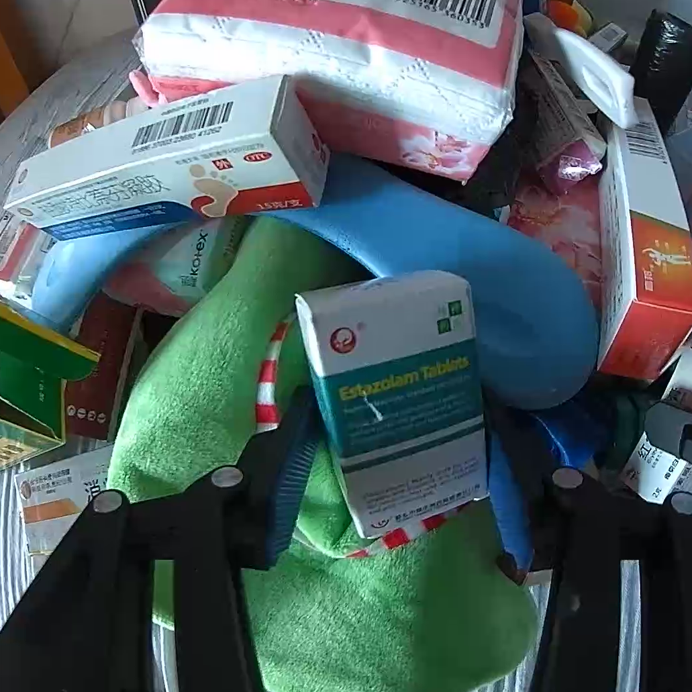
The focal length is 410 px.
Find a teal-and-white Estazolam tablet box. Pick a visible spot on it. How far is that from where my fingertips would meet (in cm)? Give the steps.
Where the fingertips would meet: pixel (392, 401), depth ≈ 13.1 cm
Teal-and-white Estazolam tablet box: pixel (401, 384), depth ≈ 9.6 cm
Forward = object depth - fingertip depth = 9.6 - 13.1 = -3.5 cm
Right of the fingertips ≈ 0.2 cm
Down from the fingertips ≈ -1.3 cm
Distance = √(forward² + right² + down²) = √((-3.5)² + 0.2² + (-1.3)²) = 3.7 cm
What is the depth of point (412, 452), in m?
0.097
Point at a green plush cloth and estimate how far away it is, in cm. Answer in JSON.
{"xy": [381, 611], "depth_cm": 9.3}
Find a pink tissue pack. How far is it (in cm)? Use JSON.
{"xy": [341, 28], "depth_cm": 10.0}
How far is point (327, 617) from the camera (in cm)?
9.2
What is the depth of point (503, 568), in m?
0.111
